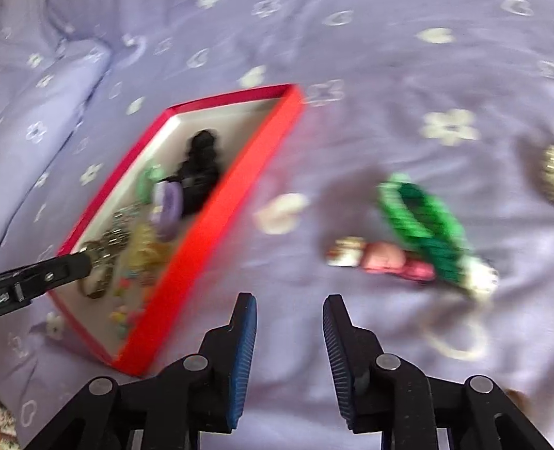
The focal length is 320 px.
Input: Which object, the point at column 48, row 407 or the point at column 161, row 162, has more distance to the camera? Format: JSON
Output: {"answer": "point at column 161, row 162"}
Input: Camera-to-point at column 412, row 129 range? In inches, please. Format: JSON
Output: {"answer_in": 8.8}
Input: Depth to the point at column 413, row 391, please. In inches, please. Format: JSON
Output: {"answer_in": 2.5}
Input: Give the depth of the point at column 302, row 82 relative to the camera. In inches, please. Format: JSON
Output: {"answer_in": 13.3}
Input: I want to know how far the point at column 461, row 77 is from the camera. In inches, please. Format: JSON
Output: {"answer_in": 8.9}
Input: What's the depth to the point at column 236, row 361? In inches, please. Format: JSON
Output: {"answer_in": 3.2}
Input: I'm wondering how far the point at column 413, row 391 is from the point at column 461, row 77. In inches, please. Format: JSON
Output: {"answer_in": 10.6}
